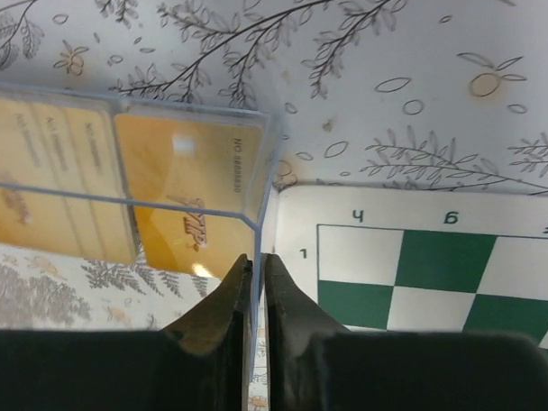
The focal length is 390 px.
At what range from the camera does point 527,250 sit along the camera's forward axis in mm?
165

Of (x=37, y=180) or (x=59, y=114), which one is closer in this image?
(x=59, y=114)

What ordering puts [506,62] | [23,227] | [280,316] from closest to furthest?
[280,316], [506,62], [23,227]

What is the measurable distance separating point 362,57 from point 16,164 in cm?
16.5

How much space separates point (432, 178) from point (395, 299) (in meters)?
0.075

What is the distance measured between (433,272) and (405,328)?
0.150 feet

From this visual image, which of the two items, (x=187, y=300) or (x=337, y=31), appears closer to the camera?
(x=337, y=31)

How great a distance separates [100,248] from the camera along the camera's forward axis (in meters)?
0.212

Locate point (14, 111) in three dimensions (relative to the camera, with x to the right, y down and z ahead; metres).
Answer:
(-0.112, -0.041, 0.165)

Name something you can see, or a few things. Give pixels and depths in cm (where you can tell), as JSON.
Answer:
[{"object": "chequered board", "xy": [460, 280], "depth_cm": 18.3}, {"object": "clear plastic box", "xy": [260, 164]}]

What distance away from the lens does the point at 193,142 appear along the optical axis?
15.5 centimetres

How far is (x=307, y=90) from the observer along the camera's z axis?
14.1 centimetres

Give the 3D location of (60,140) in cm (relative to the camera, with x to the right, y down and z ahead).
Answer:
(-9.4, -2.9, 16.9)

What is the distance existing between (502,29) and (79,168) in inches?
6.75

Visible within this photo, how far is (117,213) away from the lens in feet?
0.617

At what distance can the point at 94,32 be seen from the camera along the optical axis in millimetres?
142

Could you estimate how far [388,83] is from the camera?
0.134 meters

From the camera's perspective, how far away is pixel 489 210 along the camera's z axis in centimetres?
15.7
